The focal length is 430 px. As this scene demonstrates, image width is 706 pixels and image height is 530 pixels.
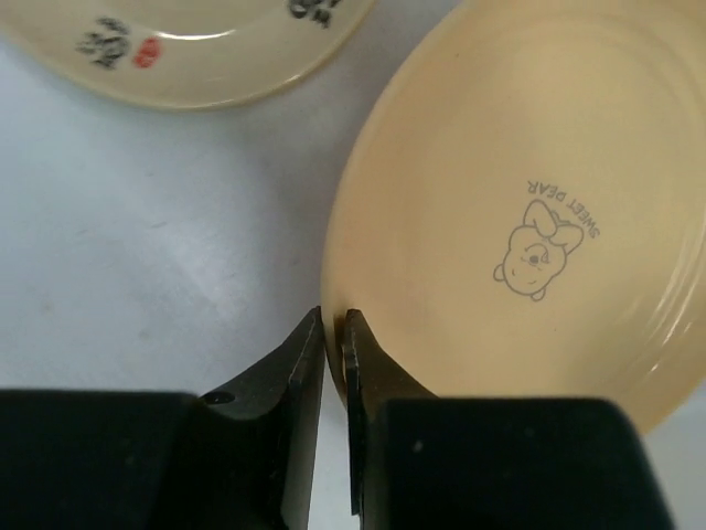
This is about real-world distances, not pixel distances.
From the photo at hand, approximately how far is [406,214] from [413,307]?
0.04m

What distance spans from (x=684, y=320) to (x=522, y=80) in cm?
14.0

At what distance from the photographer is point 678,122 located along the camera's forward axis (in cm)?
17.9

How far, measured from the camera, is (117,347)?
17.4 cm

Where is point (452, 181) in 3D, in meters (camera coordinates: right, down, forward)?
(0.039, -0.035, 0.167)

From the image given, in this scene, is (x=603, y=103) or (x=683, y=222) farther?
(x=683, y=222)

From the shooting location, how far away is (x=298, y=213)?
173mm

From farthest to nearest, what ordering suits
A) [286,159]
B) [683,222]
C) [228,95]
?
1. [683,222]
2. [286,159]
3. [228,95]

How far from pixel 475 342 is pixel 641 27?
13.8 centimetres

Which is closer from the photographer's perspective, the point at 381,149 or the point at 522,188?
the point at 381,149

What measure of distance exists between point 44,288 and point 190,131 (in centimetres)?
8.4

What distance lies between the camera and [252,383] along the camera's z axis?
84 mm

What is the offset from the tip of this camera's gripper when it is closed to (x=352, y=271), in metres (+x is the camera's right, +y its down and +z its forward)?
(0.006, -0.017, 0.004)

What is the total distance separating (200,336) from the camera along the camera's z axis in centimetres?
17.8

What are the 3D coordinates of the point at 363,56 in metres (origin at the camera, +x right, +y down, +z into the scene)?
(0.004, -0.082, 0.164)

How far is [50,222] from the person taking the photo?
162 mm

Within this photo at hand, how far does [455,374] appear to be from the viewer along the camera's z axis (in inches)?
7.35

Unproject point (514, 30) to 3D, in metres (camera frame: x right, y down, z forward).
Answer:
(0.057, -0.086, 0.152)

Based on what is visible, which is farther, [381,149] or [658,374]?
[658,374]

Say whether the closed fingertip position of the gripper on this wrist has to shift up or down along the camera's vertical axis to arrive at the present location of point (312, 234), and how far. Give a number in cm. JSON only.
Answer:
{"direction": "up", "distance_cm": 3.2}

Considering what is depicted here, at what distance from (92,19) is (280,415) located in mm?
153

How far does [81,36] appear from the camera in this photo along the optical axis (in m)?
0.14

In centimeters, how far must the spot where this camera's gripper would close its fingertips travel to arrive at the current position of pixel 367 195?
4.5

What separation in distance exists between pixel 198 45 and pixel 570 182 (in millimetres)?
154

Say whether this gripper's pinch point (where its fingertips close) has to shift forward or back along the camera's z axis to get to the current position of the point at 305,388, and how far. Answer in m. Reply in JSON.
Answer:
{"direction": "back", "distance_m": 0.048}

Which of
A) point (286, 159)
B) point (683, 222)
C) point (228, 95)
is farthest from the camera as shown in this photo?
point (683, 222)

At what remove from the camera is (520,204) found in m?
0.18
